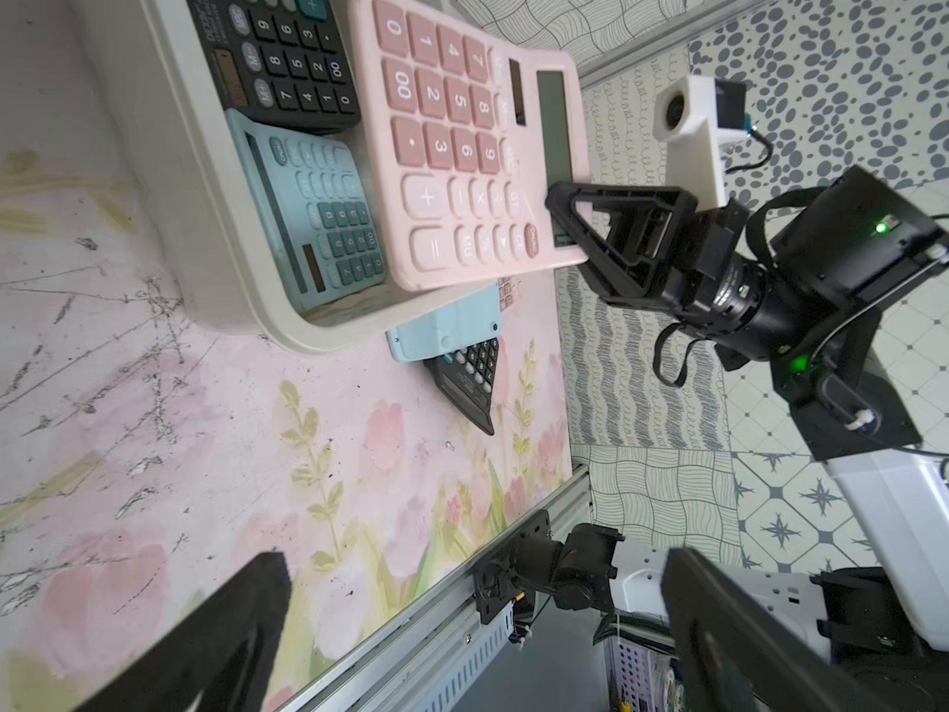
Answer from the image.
Input: If the image were spun half a turn in its own plane, would the blue calculator at column 307, row 191 lie to the right or left of the pale pink calculator at column 473, row 122?
1) left 2) right
Output: 2) right
Input: If a scanner bar swept this photo starting at its right side, which would it pass over sooner, the blue calculator at column 307, row 191 or the pale pink calculator at column 473, row 122?
1) the blue calculator 2) the pale pink calculator
Output: 2) the pale pink calculator
Input: If both were the same real size, which would look bigger in the photo: the pale pink calculator at column 473, row 122 or the blue calculator at column 307, row 191?
1) the pale pink calculator 2) the blue calculator
Output: 1) the pale pink calculator
